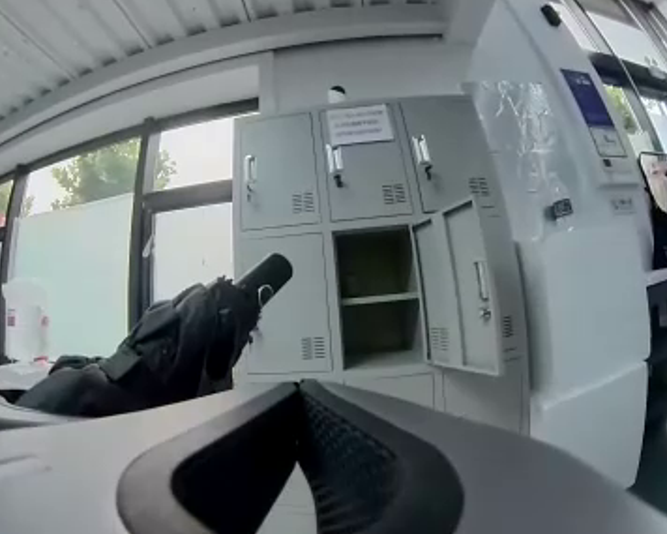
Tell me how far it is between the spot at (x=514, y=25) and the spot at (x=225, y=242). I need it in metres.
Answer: Straight line: 2.473 m.
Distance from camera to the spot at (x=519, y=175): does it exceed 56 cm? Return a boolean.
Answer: True
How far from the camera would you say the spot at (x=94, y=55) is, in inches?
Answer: Somewhere near 50.4 in.
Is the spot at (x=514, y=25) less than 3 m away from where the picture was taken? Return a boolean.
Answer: True
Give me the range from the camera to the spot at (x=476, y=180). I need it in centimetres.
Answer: It's 85.7 cm away.
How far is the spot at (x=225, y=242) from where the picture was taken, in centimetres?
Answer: About 162.5 cm from the camera.
